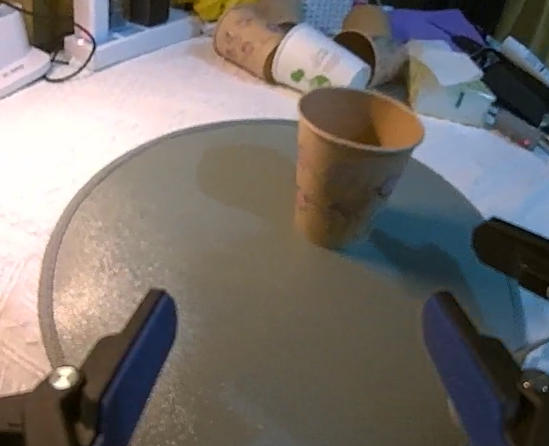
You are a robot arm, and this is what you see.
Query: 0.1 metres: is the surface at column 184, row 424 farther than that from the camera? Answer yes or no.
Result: yes
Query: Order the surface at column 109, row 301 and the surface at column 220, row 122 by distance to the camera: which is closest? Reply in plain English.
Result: Going with the surface at column 109, row 301.
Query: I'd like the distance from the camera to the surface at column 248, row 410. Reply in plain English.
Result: Roughly 0.178 metres.
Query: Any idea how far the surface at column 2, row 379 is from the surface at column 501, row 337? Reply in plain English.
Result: The distance is about 0.285 metres.
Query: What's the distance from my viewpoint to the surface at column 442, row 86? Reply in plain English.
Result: 0.385 metres or so.
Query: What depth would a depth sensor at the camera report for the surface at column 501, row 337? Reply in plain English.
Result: Depth: 0.220 metres.
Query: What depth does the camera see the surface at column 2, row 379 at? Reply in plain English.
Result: It's about 0.163 metres away.
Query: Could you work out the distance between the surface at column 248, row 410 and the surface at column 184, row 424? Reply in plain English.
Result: roughly 0.031 metres
